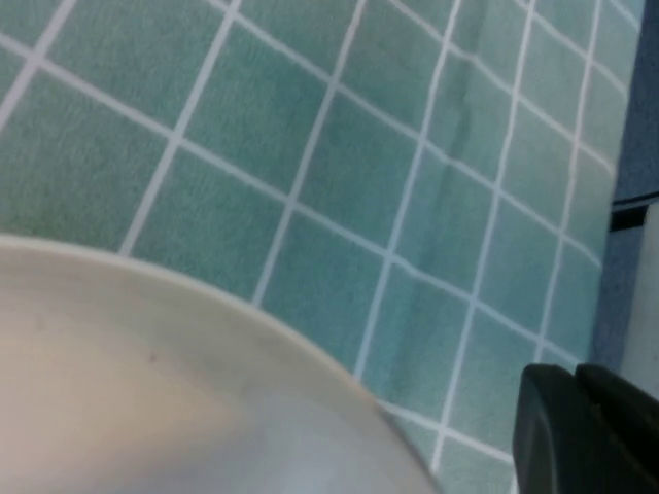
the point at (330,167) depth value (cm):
20.7
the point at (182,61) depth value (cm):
18.2
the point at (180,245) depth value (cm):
17.0
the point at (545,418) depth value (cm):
9.6
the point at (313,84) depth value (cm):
21.0
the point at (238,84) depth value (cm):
19.1
